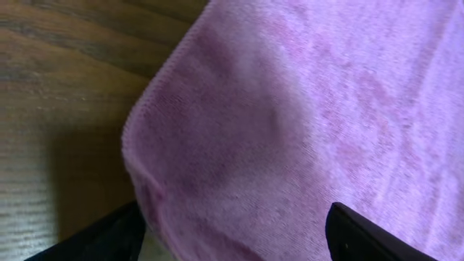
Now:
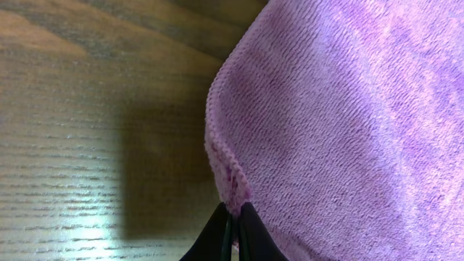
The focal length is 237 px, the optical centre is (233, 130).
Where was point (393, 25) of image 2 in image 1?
[315, 41]
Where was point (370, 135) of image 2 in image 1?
[303, 142]
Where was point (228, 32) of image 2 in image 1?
[155, 50]
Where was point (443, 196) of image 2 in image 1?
[376, 194]
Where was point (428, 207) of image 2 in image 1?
[364, 205]
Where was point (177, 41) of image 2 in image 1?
[100, 61]
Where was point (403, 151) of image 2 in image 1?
[337, 155]
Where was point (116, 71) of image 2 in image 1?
[28, 93]
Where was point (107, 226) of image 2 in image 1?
out of view
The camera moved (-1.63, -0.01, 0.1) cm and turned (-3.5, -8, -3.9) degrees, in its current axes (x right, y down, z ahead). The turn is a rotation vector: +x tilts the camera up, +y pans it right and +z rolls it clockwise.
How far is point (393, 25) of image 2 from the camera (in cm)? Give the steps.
Match in image 1: (315, 41)
Lens distortion: small
With the camera's turn undone = (315, 41) rotated by (3.5, 8, 3.9) degrees = (364, 25)
Parallax in x = 364 - 393 = -29 px
Pixels from centre = 364 - 233 = 131 px
Depth = (focal length * move right - pixels from centre * move ahead) / parallax = (237 * (-1.63) - 131 * 0.1) / (-29) = (-386.31 - 13.1) / (-29) = -399.41 / (-29) = 13.8 cm
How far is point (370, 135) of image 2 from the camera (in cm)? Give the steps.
Match in image 1: (303, 142)
Lens distortion: small
With the camera's turn undone = (303, 142) rotated by (3.5, 8, 3.9) degrees = (340, 134)
Parallax in x = 340 - 370 = -30 px
Pixels from centre = 340 - 233 = 107 px
Depth = (focal length * move right - pixels from centre * move ahead) / parallax = (237 * (-1.63) - 107 * 0.1) / (-30) = (-386.31 - 10.7) / (-30) = -397.01 / (-30) = 13.2 cm
